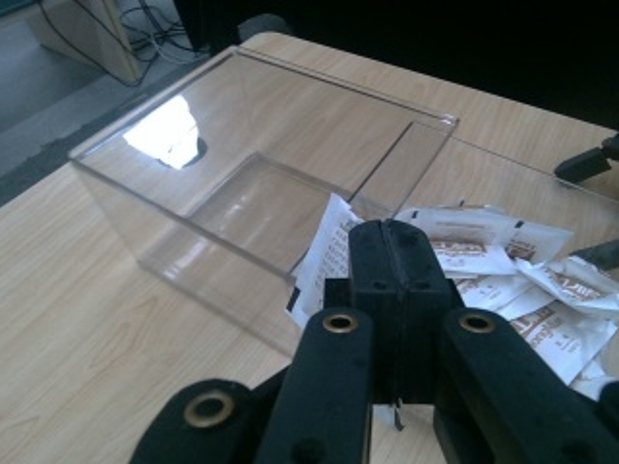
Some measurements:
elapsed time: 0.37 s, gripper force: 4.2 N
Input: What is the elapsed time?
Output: The elapsed time is 0.37 s.
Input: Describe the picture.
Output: A black gripper holds a white packet beside a clear box on a light wooden table, with more packets piled to the right.
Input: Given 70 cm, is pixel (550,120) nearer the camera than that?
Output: yes
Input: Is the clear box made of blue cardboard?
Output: No, it's clear, see-through plastic.
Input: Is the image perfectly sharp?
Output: No, it's slightly soft and grainy.
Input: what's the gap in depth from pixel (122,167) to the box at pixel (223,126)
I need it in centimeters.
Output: 7.3 cm
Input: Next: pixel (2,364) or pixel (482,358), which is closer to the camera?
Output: pixel (482,358)
